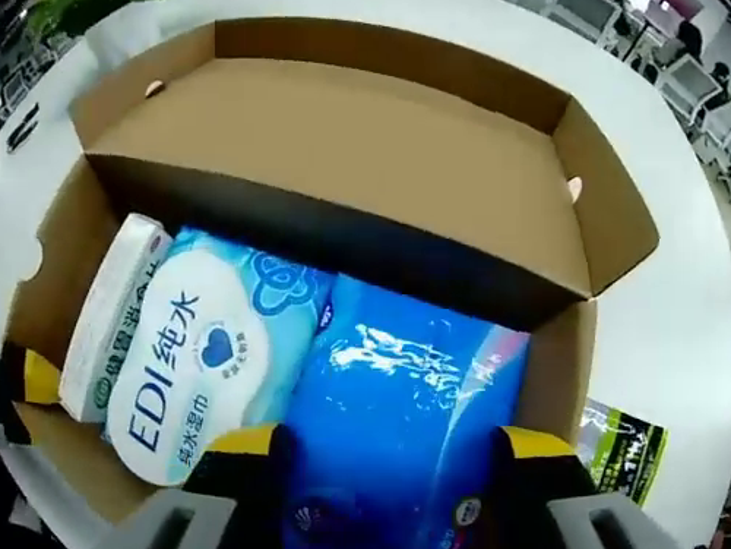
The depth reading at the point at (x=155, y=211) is 6 inches.
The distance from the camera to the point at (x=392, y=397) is 4 inches.
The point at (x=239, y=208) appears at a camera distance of 5 inches.
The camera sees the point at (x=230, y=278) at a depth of 5 inches.
